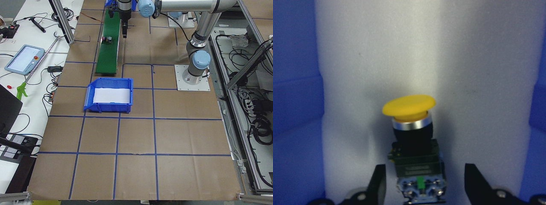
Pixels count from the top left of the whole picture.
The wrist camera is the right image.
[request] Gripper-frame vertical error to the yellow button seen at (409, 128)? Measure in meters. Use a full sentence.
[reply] According to the wrist camera, the yellow button seen at (409, 128) sits relative to the claw's center line at 0.042 metres up.
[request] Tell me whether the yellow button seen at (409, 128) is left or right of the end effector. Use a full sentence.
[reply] The lateral correction needed for the yellow button seen at (409, 128) is to the left.
